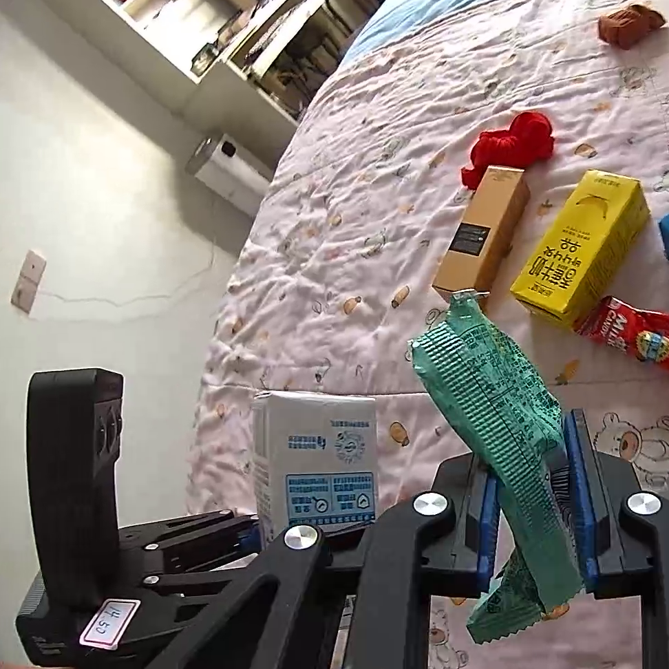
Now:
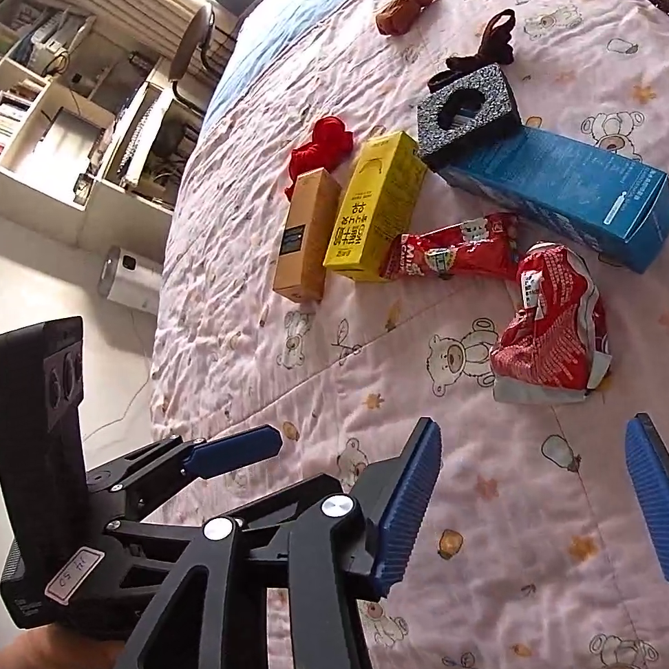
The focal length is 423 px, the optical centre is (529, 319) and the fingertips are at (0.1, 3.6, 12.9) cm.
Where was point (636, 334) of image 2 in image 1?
out of view
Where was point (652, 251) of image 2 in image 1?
out of view
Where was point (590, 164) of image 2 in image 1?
out of view
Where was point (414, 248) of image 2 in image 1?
[626, 321]
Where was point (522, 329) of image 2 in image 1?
out of view
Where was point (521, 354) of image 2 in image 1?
out of view
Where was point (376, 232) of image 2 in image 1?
[586, 283]
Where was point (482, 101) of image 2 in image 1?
out of view
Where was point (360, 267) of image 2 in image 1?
[560, 315]
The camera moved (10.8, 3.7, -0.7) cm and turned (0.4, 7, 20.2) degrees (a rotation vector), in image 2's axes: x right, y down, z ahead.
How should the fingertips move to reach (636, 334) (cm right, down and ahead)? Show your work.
Match in image 1: out of view, so can't triangulate
Depth by eye ≈ 23.4 cm
Right of the camera ≈ 6.1 cm
Down from the camera ≈ 0.9 cm
Offset = (right, down, depth) - fingertips = (6.1, 0.9, 23.4) - (0.1, 3.6, 12.9) = (6.0, -2.7, 10.5) cm
If I closed now, would that point be between the fingertips? no
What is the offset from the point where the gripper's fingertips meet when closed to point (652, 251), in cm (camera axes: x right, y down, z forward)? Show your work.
Match in image 1: out of view, so can't triangulate
Depth by eye ≈ 22.9 cm
Right of the camera ≈ 6.9 cm
Down from the camera ≈ -3.8 cm
Offset = (right, down, depth) - fingertips = (6.9, -3.8, 22.9) - (0.1, 3.6, 12.9) = (6.8, -7.4, 10.0) cm
If I closed now, would that point be between the fingertips? no
